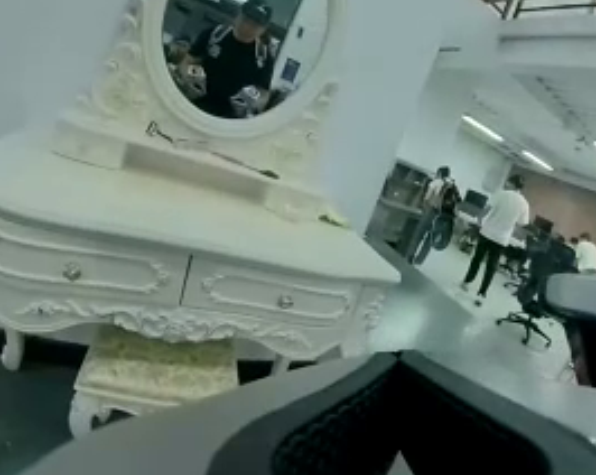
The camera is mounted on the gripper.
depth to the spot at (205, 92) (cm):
88.3
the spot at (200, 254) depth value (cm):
65.8
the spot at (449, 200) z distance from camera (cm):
408.2
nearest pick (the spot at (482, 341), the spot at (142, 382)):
spot at (142, 382)
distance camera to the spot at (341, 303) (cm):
78.6
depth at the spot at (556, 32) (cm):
186.0
